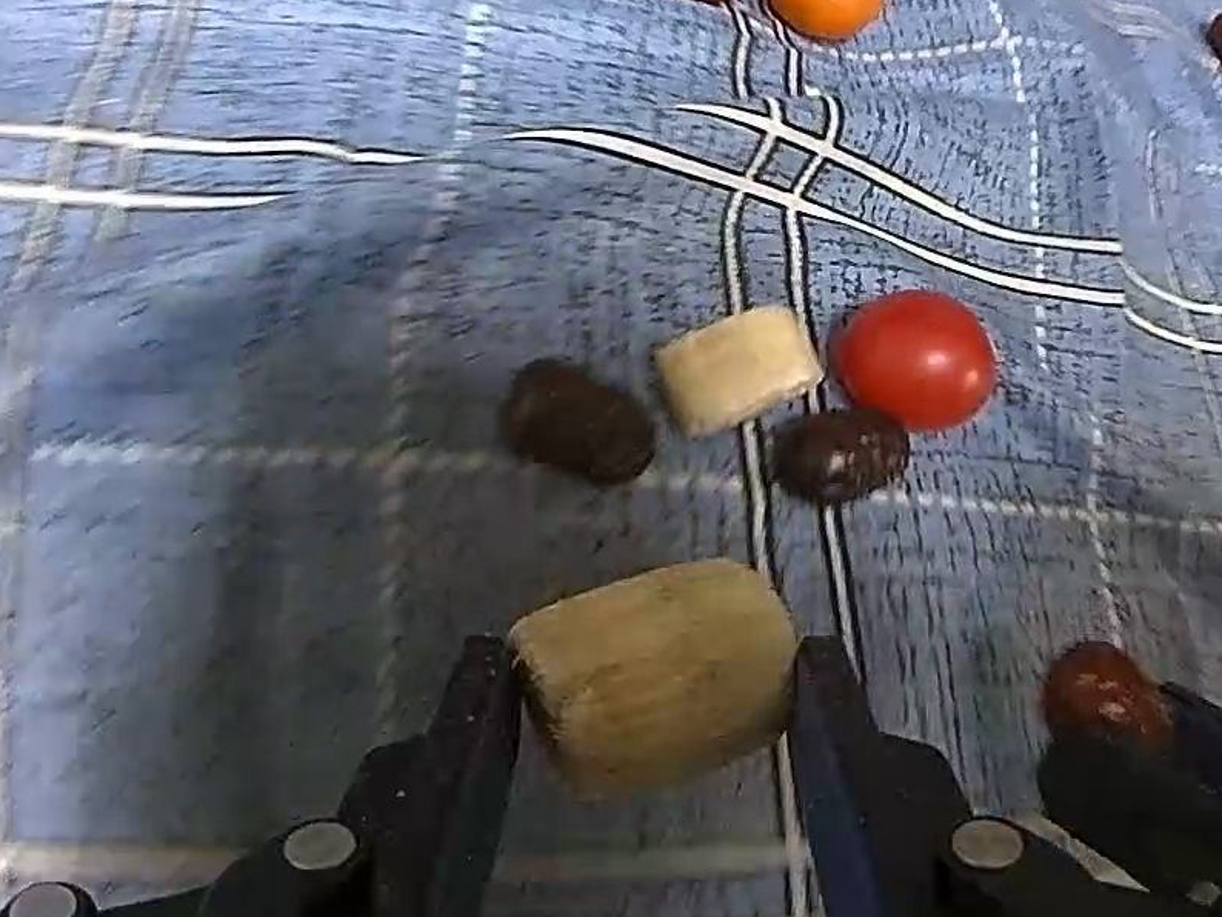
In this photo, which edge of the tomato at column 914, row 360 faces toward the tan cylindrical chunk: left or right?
left
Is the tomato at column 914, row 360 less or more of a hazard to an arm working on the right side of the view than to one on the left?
more
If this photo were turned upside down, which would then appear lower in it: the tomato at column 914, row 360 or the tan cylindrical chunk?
the tomato
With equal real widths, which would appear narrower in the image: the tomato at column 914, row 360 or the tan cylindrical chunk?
the tomato
